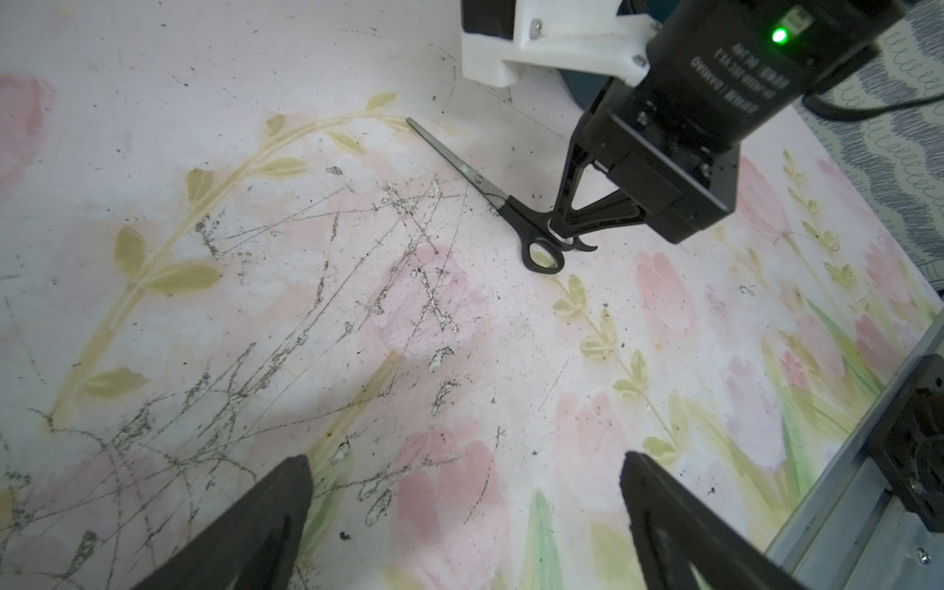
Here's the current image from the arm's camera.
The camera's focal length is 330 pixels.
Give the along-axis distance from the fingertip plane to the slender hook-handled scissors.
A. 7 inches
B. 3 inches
A. 7 inches
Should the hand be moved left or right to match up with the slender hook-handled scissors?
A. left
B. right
B. right
